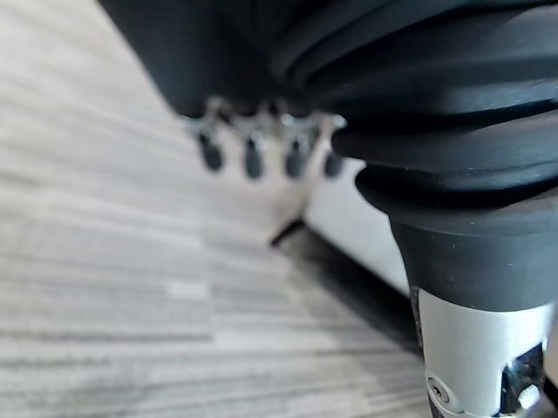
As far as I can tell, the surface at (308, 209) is 609 mm from the camera.
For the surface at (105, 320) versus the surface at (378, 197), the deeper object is the surface at (105, 320).
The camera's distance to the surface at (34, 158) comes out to 474 mm.
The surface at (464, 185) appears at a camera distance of 70 mm.
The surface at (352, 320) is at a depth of 623 mm.
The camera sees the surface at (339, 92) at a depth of 71 mm.
